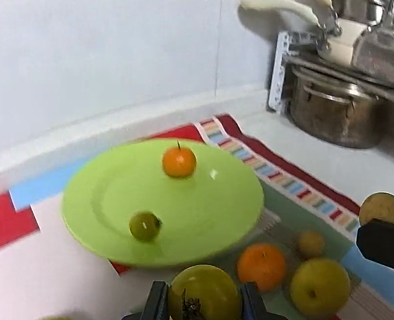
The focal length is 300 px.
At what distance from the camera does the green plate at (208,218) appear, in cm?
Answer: Approximately 30.8 centimetres.
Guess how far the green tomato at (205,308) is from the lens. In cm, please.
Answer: Approximately 9.8 centimetres.
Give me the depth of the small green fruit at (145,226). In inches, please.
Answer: Approximately 10.5 inches.
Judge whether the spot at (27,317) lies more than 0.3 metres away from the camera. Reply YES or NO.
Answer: NO.
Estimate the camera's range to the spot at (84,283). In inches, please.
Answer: Approximately 9.3 inches.
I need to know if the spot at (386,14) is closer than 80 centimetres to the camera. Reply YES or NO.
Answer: YES.
